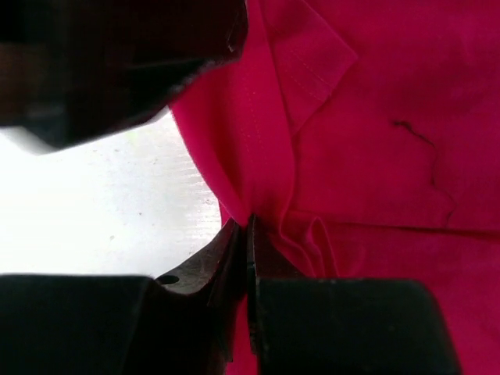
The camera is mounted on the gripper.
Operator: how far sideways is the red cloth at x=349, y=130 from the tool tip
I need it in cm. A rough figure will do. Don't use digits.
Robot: right by five centimetres
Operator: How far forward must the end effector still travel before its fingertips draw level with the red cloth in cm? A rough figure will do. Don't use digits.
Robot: two centimetres
